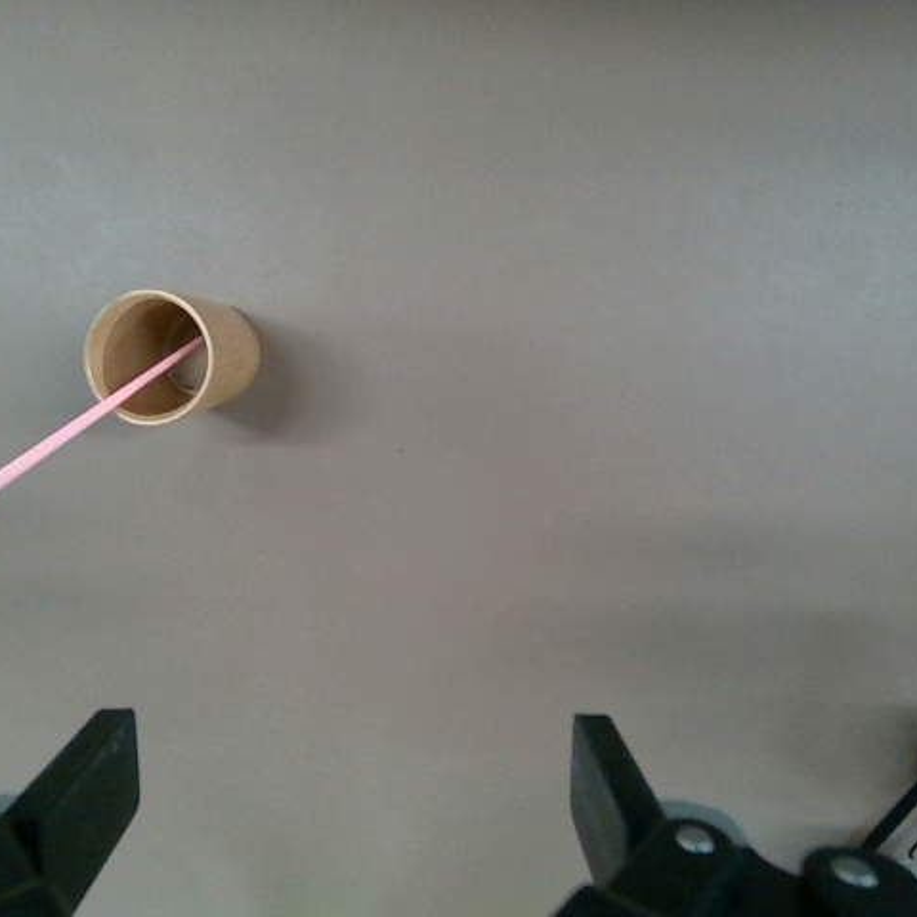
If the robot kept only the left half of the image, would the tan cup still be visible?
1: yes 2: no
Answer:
1
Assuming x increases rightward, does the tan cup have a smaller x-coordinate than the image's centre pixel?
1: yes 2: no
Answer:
1
